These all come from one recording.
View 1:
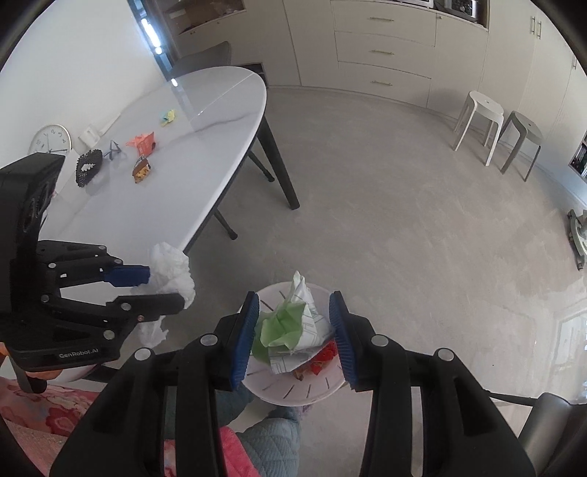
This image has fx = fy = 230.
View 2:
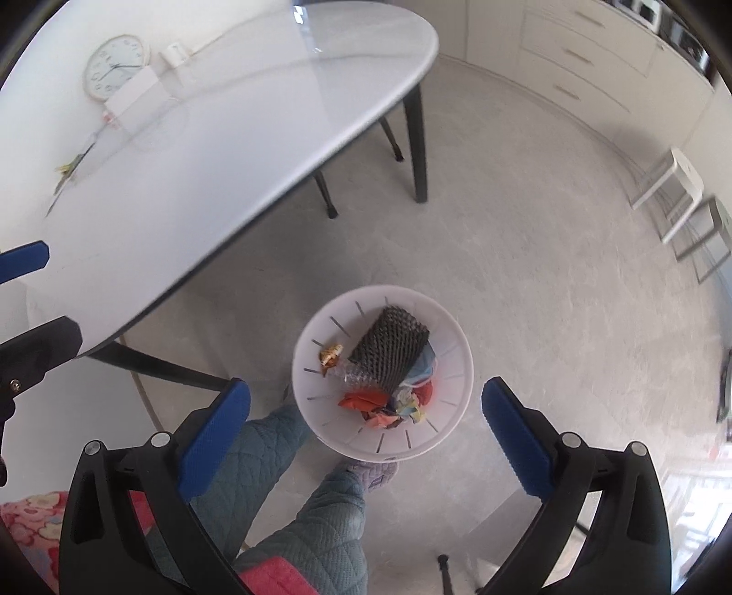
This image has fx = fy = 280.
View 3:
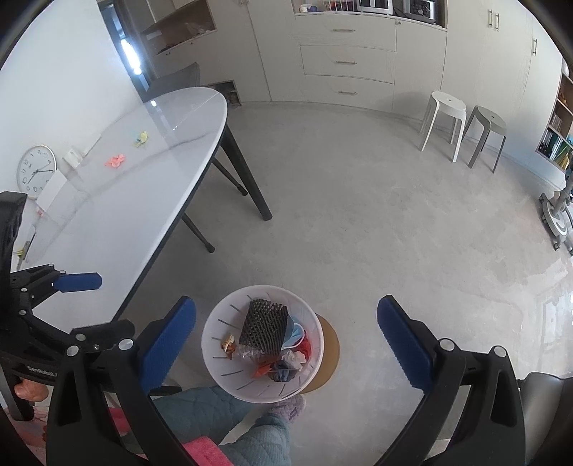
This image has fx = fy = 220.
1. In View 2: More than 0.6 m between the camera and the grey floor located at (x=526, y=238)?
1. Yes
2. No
1.
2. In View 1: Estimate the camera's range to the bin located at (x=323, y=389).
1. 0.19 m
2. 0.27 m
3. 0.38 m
3.
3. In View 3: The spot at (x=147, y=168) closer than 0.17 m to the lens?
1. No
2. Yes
1.
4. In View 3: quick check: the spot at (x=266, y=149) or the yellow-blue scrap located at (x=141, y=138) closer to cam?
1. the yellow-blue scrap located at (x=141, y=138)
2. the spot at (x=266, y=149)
1.
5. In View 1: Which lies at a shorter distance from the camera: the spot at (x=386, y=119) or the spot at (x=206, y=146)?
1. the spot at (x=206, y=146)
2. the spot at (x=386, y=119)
1.
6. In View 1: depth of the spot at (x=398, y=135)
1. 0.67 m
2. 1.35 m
2.
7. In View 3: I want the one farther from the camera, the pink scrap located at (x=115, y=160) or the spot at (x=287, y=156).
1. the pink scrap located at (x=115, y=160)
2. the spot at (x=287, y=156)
2.
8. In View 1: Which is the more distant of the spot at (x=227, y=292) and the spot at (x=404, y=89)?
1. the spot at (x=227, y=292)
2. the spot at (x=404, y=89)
2.
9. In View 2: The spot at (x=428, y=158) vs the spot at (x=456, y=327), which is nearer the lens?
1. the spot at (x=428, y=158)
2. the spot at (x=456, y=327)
2.
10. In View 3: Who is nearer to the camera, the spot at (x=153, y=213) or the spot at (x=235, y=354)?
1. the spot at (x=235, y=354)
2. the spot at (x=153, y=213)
2.
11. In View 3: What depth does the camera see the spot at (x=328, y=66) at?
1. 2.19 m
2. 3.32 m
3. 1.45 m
3.
